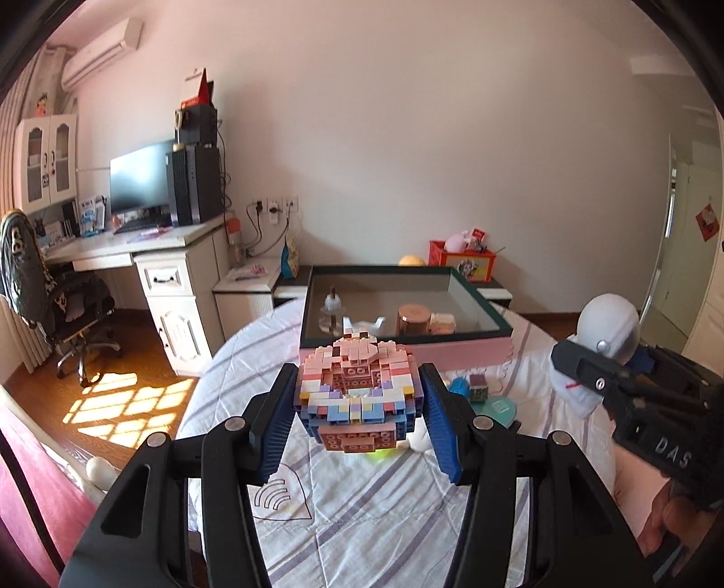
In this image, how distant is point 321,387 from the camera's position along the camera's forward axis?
0.103m

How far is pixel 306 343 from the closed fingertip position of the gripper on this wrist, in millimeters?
193

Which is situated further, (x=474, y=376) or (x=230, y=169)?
(x=230, y=169)

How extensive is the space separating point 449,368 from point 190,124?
1.386 meters

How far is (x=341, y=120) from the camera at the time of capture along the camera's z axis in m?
1.223

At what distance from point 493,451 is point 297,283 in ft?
4.326

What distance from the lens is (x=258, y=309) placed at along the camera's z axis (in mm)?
1233

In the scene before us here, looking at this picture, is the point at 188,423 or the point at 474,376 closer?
the point at 188,423

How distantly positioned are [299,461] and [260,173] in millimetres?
1436

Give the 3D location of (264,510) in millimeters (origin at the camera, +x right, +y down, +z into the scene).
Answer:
(-76, 177, 172)

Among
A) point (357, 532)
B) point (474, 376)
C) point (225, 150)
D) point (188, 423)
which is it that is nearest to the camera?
point (357, 532)

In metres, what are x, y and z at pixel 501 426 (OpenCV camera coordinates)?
(0.046, 0.040, 0.072)

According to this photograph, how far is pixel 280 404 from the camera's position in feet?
0.291

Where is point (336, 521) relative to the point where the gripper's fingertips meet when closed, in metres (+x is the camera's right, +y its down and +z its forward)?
(-0.016, 0.144, 0.039)

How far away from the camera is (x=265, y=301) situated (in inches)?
47.79

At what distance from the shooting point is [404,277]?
1.760 ft

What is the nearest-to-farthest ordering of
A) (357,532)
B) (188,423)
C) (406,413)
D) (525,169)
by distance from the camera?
(406,413) < (357,532) < (188,423) < (525,169)

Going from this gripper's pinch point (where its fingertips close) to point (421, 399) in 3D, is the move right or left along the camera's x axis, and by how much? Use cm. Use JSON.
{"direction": "right", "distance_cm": 2.5}

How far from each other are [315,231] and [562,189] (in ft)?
5.404

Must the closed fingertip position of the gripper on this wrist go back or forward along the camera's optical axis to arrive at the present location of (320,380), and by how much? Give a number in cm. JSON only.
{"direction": "back", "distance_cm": 2.5}

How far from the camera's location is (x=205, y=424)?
24.6 cm

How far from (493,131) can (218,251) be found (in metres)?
1.632

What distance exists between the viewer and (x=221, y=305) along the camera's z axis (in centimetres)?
121.9

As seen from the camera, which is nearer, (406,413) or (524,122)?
(406,413)

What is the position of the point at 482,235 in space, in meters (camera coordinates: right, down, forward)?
(0.734, -0.363, 1.474)

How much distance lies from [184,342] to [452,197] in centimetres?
157.8

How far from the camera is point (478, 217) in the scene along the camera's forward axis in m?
1.470
